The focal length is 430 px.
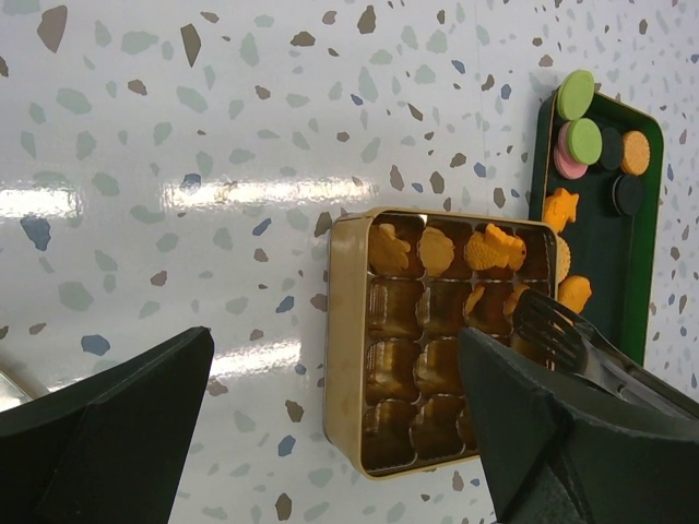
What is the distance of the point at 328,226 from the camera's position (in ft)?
1.045

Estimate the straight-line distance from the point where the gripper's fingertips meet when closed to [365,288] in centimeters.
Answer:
11.9

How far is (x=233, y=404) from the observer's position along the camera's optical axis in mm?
291

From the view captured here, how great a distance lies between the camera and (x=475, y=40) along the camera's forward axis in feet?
1.233

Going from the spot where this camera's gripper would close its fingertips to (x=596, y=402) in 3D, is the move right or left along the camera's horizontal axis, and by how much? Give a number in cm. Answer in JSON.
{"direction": "right", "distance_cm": 5.5}

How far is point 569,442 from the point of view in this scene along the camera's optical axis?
2.92 inches

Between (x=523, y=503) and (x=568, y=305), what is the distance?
0.357 metres

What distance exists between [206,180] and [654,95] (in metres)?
0.521

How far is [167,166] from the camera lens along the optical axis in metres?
0.269

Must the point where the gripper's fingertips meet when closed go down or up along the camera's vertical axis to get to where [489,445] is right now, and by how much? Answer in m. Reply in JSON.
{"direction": "down", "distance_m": 0.025}

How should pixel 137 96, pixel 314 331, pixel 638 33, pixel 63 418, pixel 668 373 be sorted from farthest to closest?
pixel 668 373, pixel 638 33, pixel 314 331, pixel 137 96, pixel 63 418

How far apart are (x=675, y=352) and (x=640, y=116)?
298mm

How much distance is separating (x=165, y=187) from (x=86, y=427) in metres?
0.219

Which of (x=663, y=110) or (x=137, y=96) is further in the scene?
(x=663, y=110)

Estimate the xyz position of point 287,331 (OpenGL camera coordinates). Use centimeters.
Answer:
(-5.0, -4.7, -30.7)

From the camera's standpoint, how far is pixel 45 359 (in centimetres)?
24.3

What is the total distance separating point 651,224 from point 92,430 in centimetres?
54.6

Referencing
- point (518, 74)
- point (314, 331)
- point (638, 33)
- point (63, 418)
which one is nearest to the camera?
point (63, 418)

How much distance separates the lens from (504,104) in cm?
39.3

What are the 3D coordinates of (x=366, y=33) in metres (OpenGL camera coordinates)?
(0.008, 0.180, -0.328)

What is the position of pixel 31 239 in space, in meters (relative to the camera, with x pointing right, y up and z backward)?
(-0.185, 0.015, -0.239)

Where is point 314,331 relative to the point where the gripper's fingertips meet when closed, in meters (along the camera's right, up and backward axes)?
(-0.023, -0.024, -0.168)

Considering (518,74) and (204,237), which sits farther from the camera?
(518,74)

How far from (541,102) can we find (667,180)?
0.754 ft

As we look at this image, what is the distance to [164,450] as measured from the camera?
0.361 ft

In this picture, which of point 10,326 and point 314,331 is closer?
point 10,326

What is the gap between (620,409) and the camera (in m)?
0.077
